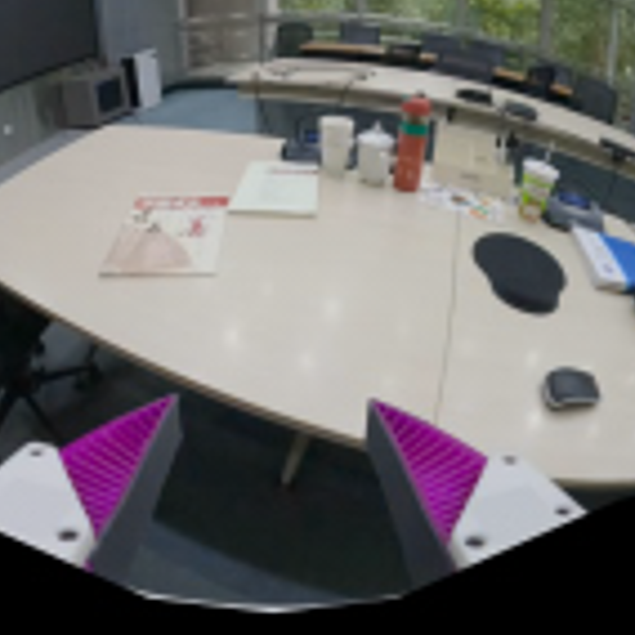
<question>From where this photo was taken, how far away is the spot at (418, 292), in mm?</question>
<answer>627</answer>
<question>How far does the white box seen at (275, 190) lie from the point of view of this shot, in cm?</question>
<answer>84.1</answer>
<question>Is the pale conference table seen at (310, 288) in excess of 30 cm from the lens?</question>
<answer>Yep</answer>
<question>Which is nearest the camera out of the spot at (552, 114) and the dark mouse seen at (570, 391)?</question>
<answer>dark mouse seen at (570, 391)</answer>
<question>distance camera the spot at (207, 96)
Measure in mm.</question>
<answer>4176</answer>
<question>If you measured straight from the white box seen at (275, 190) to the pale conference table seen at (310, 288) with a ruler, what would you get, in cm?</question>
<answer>33.4</answer>
